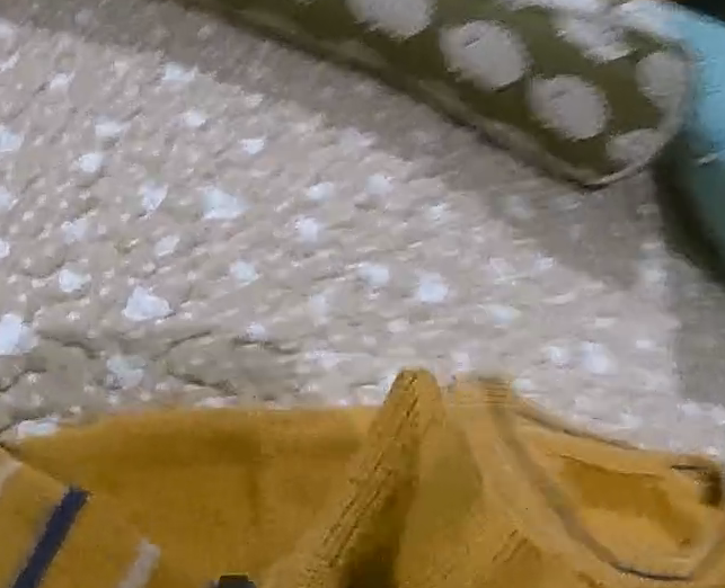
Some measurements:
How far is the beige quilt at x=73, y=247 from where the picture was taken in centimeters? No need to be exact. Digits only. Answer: 24
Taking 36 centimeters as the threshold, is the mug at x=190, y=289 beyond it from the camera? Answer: Not in view.
